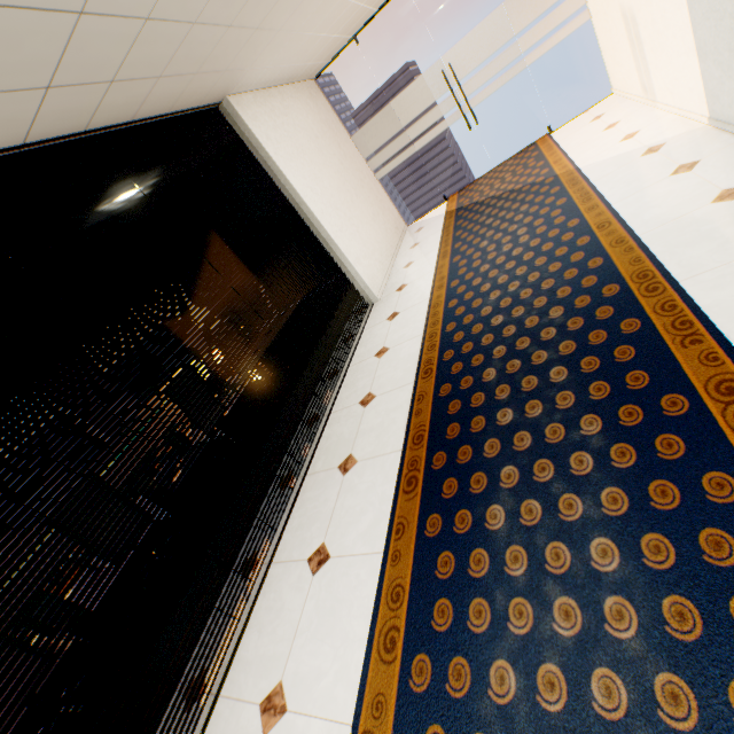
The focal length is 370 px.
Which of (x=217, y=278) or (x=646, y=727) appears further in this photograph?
(x=217, y=278)

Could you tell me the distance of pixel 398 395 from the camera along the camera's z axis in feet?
10.7

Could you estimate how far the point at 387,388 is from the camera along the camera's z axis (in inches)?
137

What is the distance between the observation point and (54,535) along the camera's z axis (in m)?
1.89

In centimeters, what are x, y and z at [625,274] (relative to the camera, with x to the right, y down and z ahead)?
(182, -65, 258)

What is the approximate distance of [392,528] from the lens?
7.34ft

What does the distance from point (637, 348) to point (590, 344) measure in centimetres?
27

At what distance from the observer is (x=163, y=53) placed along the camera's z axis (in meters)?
2.60

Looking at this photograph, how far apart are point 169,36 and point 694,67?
4.26m

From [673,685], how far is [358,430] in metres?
2.40

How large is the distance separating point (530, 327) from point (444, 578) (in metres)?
1.89

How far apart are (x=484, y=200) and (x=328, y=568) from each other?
5560 mm

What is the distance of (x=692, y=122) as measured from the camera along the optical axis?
3555 millimetres

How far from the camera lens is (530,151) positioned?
239 inches

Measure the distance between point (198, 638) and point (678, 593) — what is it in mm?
2482

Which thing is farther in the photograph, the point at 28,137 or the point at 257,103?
the point at 257,103

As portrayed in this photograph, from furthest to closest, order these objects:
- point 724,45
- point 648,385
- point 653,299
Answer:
point 724,45 → point 653,299 → point 648,385

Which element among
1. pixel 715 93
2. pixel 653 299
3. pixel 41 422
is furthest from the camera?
pixel 715 93

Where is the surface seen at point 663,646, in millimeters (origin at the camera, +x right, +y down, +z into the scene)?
(977, 920, 1209)

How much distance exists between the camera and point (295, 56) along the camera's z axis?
469cm

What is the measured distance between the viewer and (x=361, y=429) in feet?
10.6

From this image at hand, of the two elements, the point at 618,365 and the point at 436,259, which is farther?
the point at 436,259

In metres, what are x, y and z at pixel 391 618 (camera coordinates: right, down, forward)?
(0.12, 1.26, 1.84)
